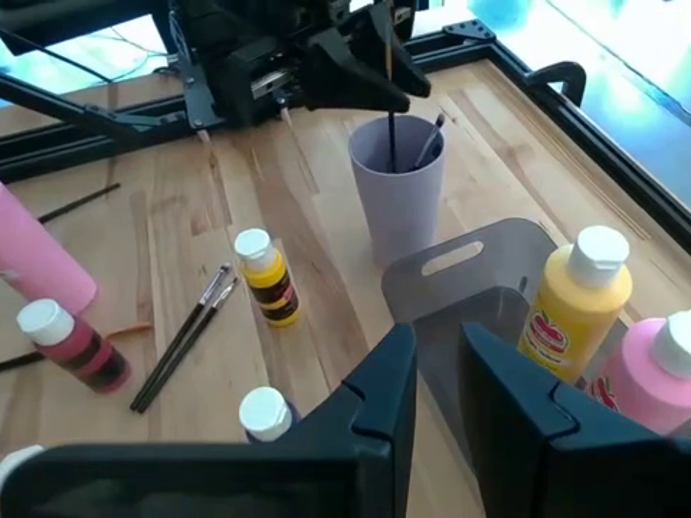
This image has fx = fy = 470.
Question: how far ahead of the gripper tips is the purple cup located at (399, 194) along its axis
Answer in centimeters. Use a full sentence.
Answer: To be level with the purple cup located at (399, 194), the gripper must still advance 25.4 cm.

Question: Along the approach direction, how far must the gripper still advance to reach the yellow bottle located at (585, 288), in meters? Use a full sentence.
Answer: The approach-axis offset between the TCP and the yellow bottle located at (585, 288) is 0.137 m.

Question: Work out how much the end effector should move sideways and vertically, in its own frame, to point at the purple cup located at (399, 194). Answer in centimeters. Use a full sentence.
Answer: It's 1.0 cm left and 2.4 cm down in the gripper's frame.

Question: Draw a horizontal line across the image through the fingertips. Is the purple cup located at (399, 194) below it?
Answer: No.

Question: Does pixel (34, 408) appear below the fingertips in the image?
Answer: Yes.

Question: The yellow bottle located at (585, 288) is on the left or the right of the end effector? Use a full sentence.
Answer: To center on the yellow bottle located at (585, 288), the arm must translate right.

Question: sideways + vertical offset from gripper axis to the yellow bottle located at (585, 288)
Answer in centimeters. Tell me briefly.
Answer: Shift 9.1 cm right and 4.9 cm down.

